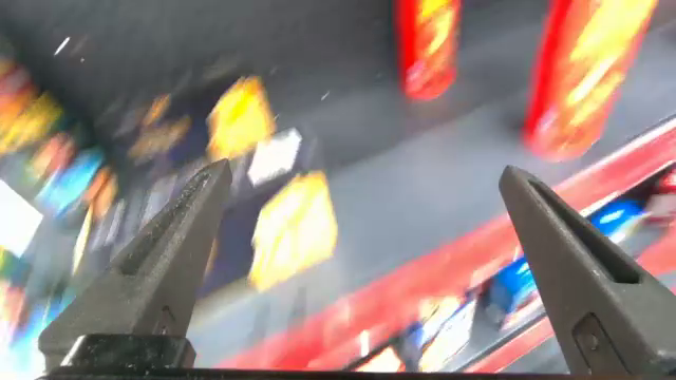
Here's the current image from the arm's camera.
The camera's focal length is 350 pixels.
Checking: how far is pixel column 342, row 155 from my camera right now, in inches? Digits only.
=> 16.4
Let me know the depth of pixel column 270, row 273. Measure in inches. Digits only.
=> 12.3
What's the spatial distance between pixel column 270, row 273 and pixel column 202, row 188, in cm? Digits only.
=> 21.8
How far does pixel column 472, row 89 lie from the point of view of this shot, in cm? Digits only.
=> 48.9
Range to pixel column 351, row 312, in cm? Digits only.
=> 28.0
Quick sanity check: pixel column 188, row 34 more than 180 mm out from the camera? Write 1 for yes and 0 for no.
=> 1
